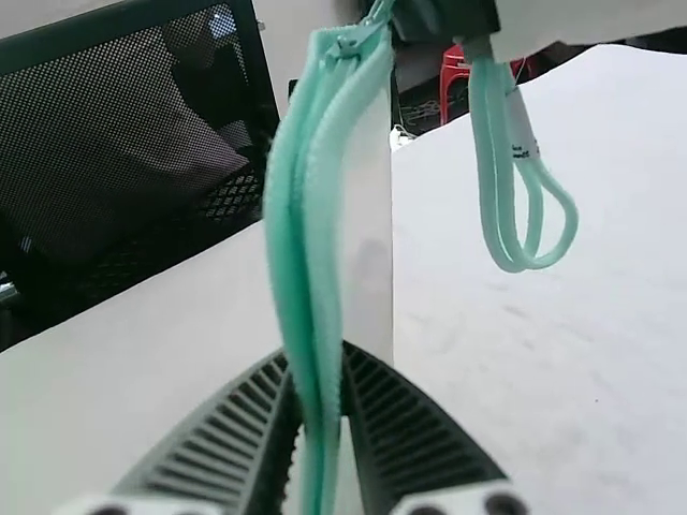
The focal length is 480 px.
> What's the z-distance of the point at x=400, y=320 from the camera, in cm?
34.1cm.
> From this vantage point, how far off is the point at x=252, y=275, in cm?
42.6cm.
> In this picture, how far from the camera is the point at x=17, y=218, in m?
0.770m.
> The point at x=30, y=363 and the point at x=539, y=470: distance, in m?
0.393m.
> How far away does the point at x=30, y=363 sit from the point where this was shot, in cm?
40.4cm.
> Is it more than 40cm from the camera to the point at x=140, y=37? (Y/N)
Y.
